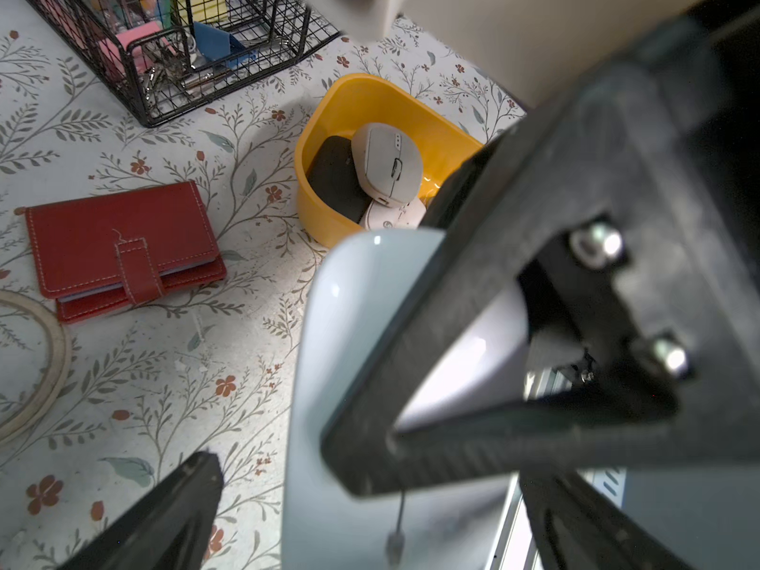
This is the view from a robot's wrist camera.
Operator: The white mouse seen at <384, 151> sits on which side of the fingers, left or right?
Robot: Hmm, right.
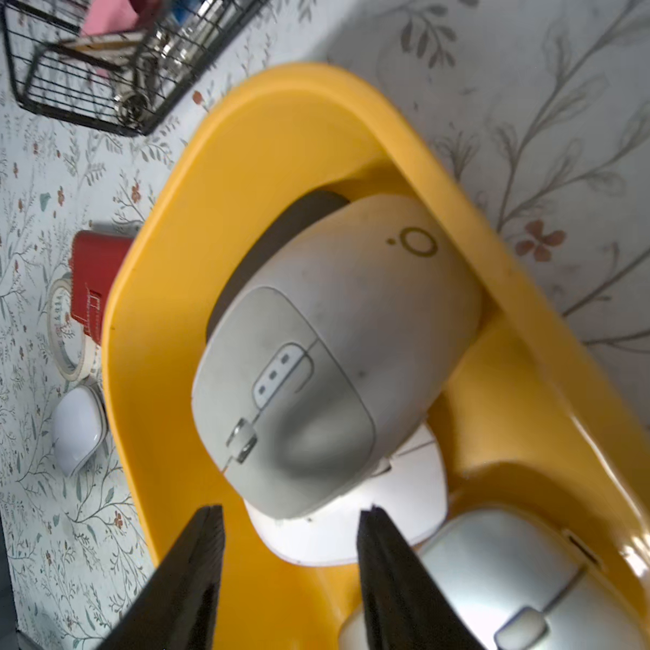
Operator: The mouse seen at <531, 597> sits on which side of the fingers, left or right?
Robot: Hmm, right.
